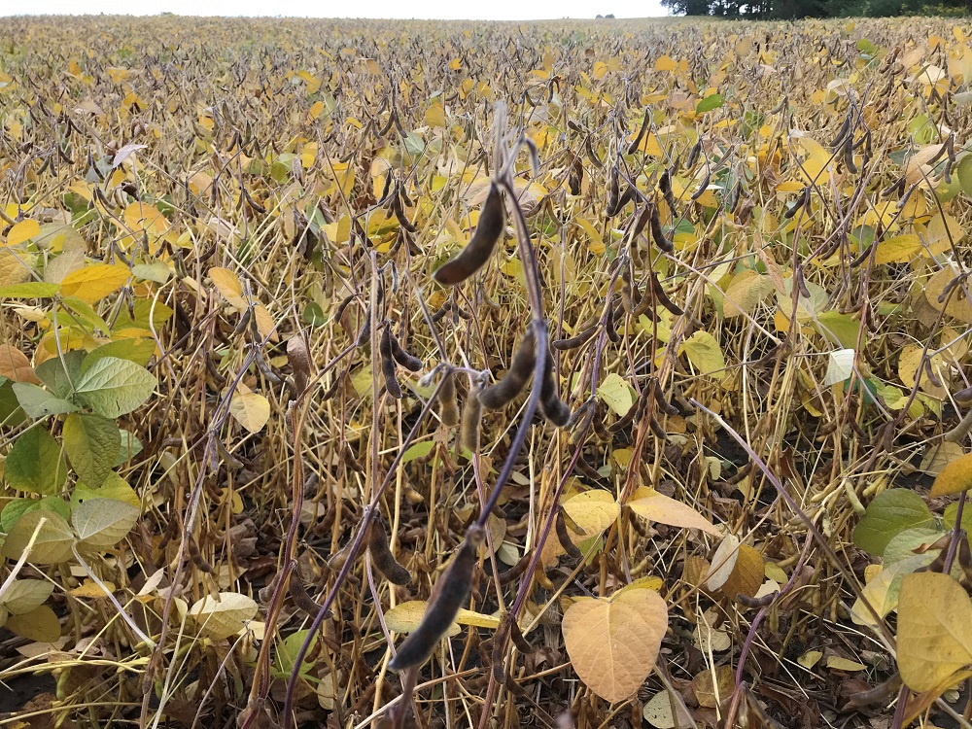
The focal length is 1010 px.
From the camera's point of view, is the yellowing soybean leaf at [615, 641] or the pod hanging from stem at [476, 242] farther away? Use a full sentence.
Of the pod hanging from stem at [476, 242] and the yellowing soybean leaf at [615, 641], the one sitting further away is the yellowing soybean leaf.
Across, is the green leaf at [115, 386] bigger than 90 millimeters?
no
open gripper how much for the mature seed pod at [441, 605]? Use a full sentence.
In reality, the mature seed pod at [441, 605] is 9 millimeters wide.
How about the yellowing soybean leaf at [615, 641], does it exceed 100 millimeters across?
no
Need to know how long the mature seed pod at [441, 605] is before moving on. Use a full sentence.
The estimated length of the mature seed pod at [441, 605] is 53 millimeters.
